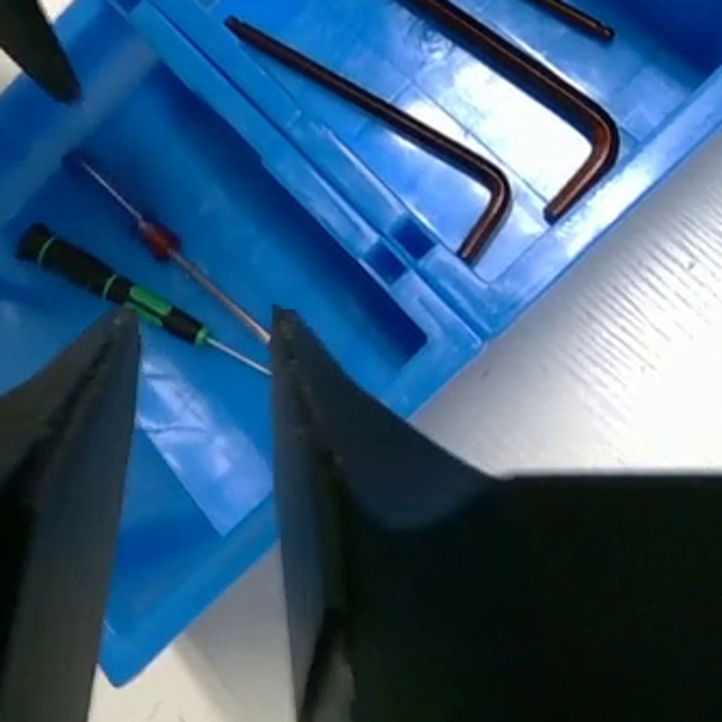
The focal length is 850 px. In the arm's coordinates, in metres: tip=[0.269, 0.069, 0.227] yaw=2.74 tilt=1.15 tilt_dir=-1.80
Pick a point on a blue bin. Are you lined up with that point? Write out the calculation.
Blue bin: pixel (197, 461)
Spot straight below the gripper: (405, 393)
Offset right in the picture ≈ -0.092 m
Offset up in the picture ≈ -0.029 m
Picture right, in the arm's axes = (cos(yaw), sin(yaw)) = (cos(2.74), sin(2.74)) = (-0.920, 0.391)
Picture up, in the arm's axes = (-sin(yaw), cos(yaw)) = (-0.391, -0.920)
Move = offset right × picture right + offset up × picture up = -0.092 × (-0.920, 0.391) + (-0.029) × (-0.391, -0.920) = (0.096, -0.009) m
Target = tip + move = (0.269, 0.069) + (0.096, -0.009) = (0.365, 0.060) m
Distance to move = √(0.096² + (-0.009)²) = 0.096 m
Lined up (within 0.02 m)? 0.096 ≥ 0.02, so no
